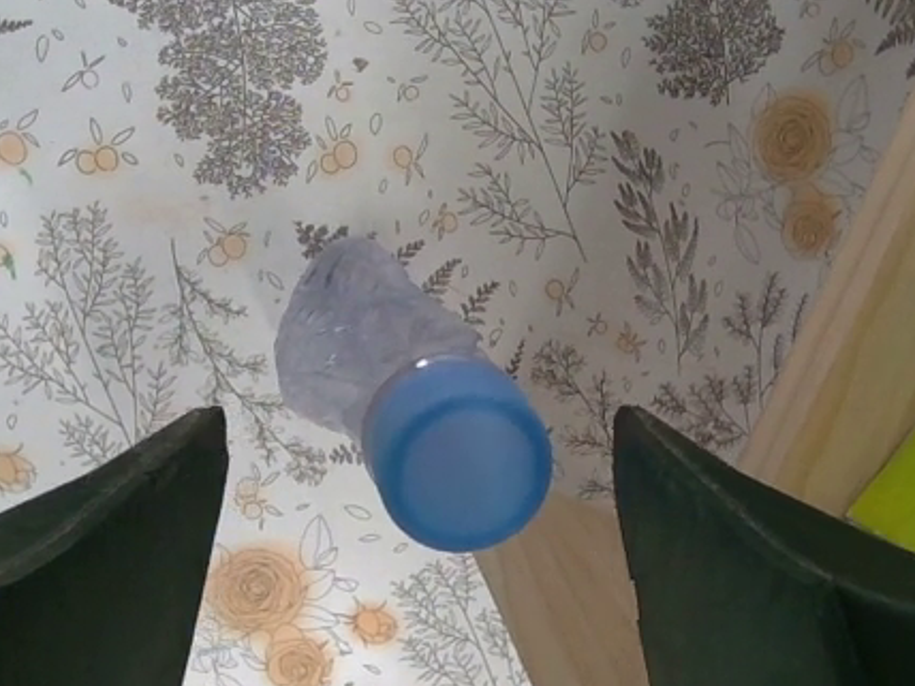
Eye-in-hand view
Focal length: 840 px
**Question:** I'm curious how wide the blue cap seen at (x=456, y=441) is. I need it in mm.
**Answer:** about 30 mm

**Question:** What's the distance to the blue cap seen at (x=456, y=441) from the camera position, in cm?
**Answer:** about 14.5 cm

